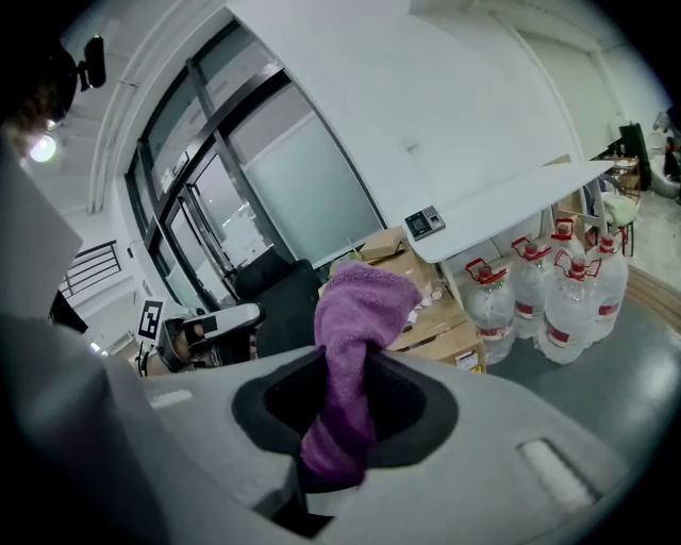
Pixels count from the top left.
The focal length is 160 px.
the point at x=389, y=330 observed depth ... 0.10m
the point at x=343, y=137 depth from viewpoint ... 0.87m
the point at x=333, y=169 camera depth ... 1.25m
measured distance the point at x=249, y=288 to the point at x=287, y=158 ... 1.22m
